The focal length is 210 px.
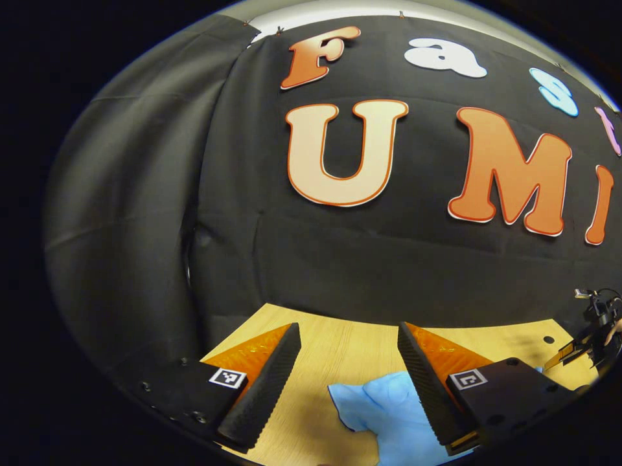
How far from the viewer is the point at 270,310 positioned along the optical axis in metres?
0.62

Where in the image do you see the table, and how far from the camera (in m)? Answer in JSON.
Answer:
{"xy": [337, 343], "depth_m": 0.464}

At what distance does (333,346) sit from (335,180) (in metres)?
0.47

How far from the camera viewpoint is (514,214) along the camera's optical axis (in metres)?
0.29

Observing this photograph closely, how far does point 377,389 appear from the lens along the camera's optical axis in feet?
0.94

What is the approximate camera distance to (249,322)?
1.794ft

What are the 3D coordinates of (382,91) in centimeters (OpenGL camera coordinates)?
(15.4, 40.6, -38.0)

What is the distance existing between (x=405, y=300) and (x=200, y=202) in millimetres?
655

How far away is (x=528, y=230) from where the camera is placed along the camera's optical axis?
0.28 meters

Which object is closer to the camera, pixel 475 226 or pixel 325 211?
pixel 475 226

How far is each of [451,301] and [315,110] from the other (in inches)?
27.55

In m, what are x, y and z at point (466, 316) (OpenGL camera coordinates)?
(0.426, -0.275, -0.418)

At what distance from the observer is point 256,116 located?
544mm

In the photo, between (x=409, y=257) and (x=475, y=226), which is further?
(x=409, y=257)

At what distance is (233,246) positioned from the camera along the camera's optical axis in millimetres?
599

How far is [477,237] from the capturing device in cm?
35.5

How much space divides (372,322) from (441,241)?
33.3 cm
